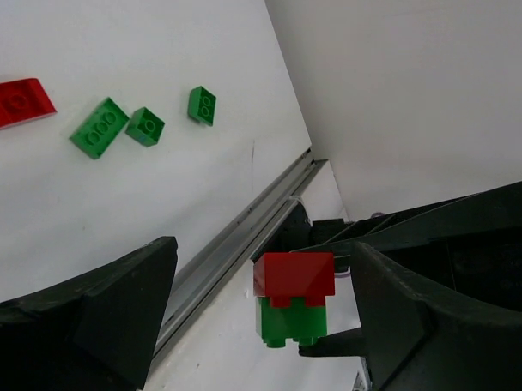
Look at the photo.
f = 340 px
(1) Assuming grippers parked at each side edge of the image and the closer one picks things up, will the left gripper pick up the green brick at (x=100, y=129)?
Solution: yes
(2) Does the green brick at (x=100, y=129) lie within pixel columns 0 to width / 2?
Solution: yes
